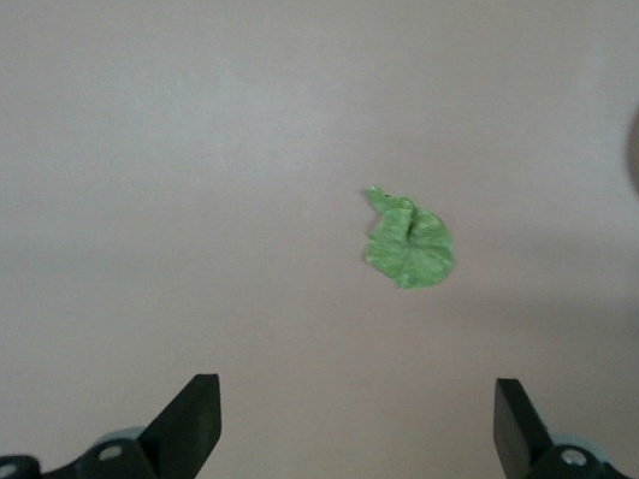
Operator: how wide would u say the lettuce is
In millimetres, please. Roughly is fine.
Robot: The lettuce: about 107 mm.
